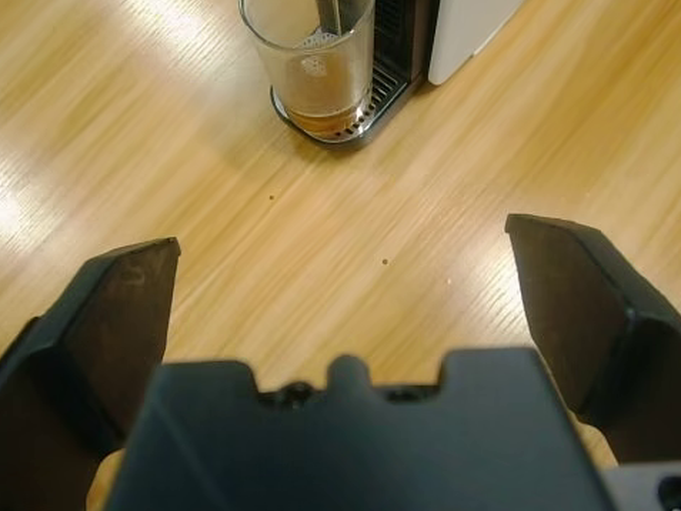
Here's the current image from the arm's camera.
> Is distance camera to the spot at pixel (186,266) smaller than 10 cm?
no
